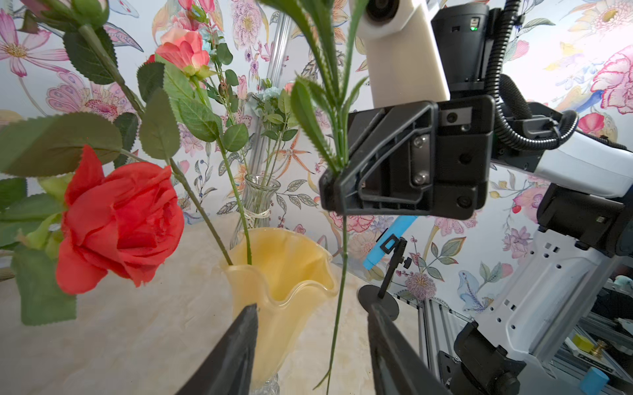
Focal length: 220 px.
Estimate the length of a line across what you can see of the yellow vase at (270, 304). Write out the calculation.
True size ~ 12.8 cm
Edge pixels: (233, 313), (337, 290)
Size in pixels = sqrt((337 - 233)**2 + (313 - 290)**2) = 107 px
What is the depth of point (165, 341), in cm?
36.7
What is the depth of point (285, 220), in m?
0.895
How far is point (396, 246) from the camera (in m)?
0.561
